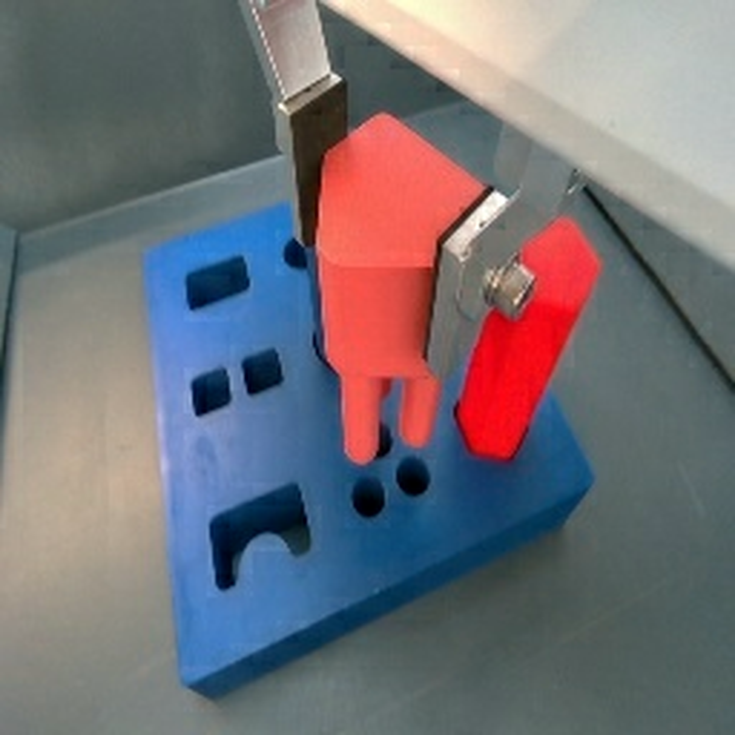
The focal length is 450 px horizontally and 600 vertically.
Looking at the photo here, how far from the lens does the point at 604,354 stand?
34.2 cm

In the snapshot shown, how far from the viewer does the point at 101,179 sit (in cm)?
40.9

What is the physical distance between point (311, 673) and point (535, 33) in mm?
257

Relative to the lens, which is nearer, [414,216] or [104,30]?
[414,216]

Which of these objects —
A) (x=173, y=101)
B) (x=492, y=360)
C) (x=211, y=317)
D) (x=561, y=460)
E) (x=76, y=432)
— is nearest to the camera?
(x=492, y=360)

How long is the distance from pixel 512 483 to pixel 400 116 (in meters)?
0.336

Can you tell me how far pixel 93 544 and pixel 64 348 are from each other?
134mm

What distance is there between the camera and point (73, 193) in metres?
0.407

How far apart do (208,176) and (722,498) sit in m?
0.462

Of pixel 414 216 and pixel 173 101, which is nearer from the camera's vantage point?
pixel 414 216

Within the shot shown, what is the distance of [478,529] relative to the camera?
236 mm

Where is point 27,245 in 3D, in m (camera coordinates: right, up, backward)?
(-0.302, 0.084, -0.404)

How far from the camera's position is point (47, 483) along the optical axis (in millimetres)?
305

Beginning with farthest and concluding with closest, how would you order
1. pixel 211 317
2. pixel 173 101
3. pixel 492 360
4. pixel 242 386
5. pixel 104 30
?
pixel 173 101, pixel 104 30, pixel 211 317, pixel 242 386, pixel 492 360

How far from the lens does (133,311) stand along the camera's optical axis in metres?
0.369

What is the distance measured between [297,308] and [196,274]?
8.0 cm

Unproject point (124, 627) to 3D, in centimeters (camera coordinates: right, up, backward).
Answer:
(-14.0, -11.7, -26.5)

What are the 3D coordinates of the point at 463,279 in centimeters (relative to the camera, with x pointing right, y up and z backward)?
(2.5, 1.6, -10.7)

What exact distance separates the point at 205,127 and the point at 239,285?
152 mm

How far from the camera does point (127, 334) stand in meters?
0.359

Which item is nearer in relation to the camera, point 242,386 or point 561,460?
point 561,460

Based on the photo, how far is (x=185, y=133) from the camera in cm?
41.3

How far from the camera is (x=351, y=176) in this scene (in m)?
0.137
